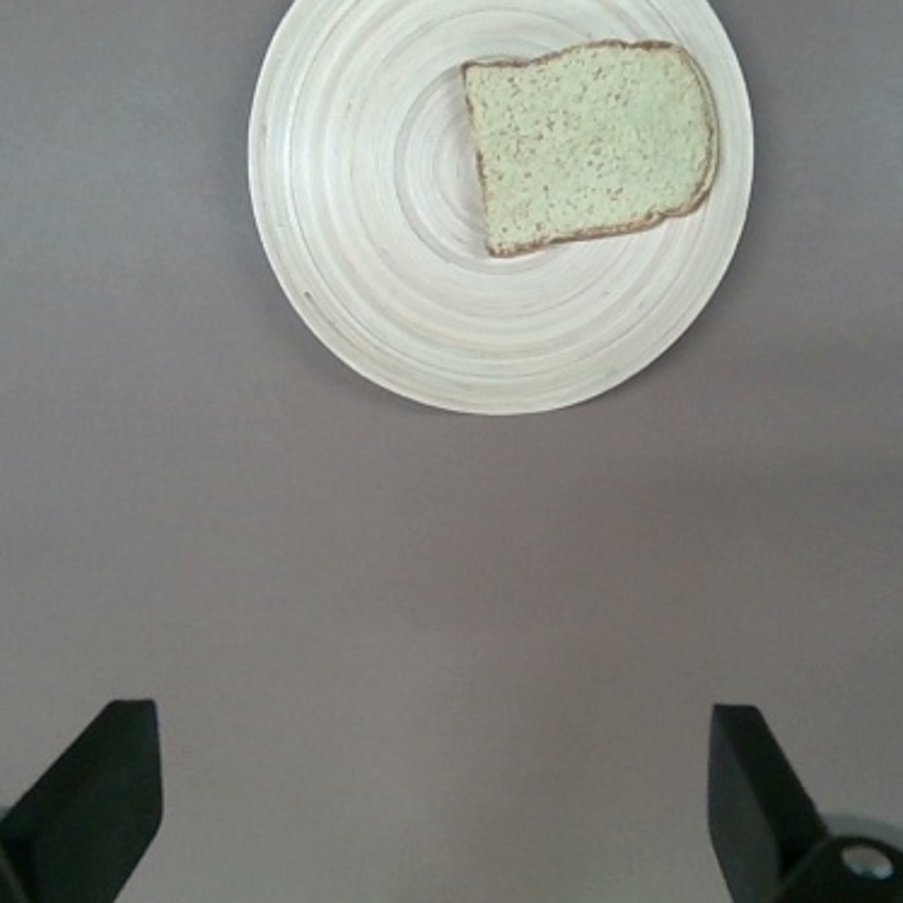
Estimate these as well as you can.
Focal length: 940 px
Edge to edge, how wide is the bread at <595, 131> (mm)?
142 mm
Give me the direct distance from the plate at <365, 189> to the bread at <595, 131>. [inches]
6 in
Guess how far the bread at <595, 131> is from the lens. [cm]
55 cm
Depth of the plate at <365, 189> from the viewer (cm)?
59 cm
